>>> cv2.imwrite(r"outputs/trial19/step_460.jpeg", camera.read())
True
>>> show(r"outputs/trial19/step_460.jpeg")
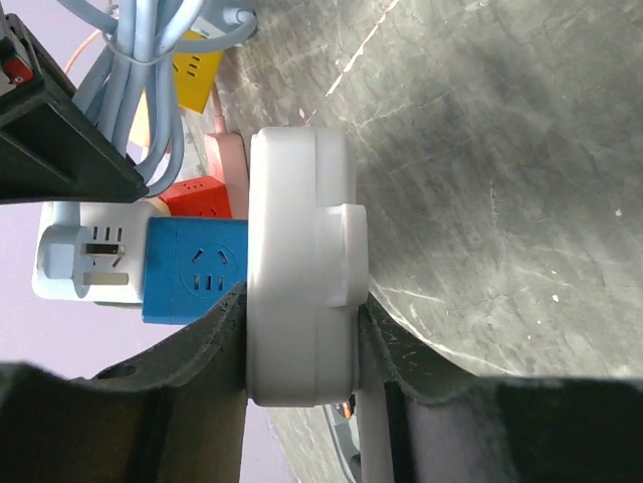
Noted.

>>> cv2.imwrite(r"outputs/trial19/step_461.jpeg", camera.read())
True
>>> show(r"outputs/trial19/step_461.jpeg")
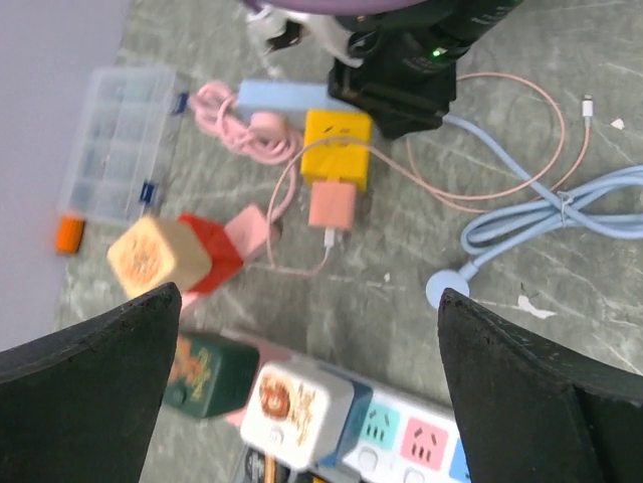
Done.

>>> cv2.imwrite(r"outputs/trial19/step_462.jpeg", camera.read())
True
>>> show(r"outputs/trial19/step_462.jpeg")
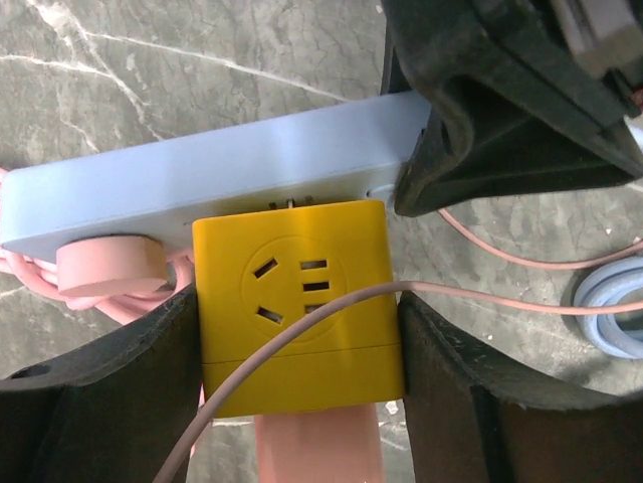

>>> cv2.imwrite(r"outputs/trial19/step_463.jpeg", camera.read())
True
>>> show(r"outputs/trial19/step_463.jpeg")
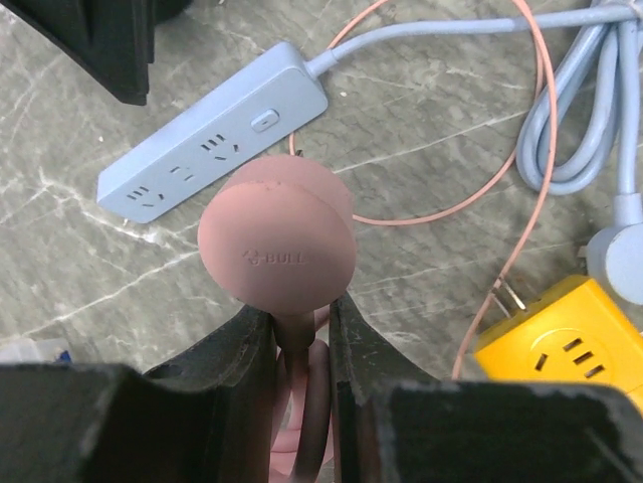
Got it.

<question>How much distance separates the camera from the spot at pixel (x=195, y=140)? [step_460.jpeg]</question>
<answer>In camera coordinates, the spot at pixel (x=195, y=140) has a depth of 22.7 inches.</answer>
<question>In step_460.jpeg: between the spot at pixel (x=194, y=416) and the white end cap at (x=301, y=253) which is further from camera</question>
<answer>Measured from the camera, the farther of the spot at pixel (x=194, y=416) and the white end cap at (x=301, y=253) is the white end cap at (x=301, y=253).</answer>
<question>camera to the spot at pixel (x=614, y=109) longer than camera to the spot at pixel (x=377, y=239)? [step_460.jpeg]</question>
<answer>No.</answer>
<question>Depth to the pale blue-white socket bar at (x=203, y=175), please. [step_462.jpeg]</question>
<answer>The camera sees the pale blue-white socket bar at (x=203, y=175) at a depth of 5.5 inches.</answer>
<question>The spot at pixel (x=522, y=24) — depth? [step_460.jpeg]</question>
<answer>The distance from the camera to the spot at pixel (x=522, y=24) is 6.0 inches.</answer>
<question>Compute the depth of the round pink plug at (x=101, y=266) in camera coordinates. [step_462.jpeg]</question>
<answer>The estimated depth of the round pink plug at (x=101, y=266) from the camera is 5.6 inches.</answer>
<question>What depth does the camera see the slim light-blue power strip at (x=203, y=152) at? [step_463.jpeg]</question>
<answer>Measured from the camera, the slim light-blue power strip at (x=203, y=152) is 11.2 inches away.</answer>
